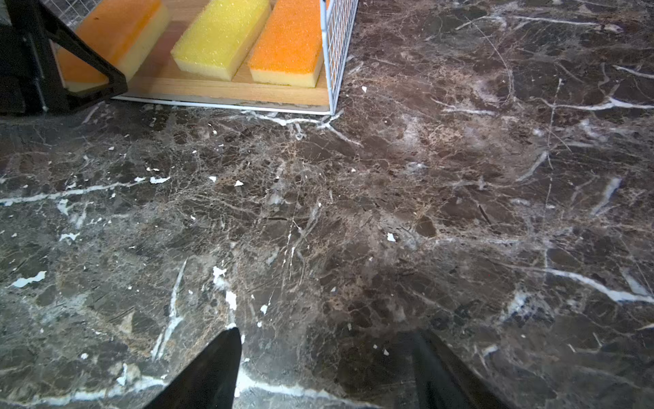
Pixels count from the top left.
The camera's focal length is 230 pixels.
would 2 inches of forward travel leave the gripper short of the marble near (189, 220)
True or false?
true
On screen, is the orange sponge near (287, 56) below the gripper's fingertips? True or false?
false
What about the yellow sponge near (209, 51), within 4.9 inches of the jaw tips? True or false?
false
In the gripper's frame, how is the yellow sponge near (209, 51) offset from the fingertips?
4.7 inches to the left / 4.7 inches up / 9.2 inches forward
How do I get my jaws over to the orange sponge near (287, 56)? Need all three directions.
1.3 inches to the left / 4.5 inches up / 8.4 inches forward
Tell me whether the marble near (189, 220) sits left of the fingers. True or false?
true
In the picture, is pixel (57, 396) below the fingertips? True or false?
true
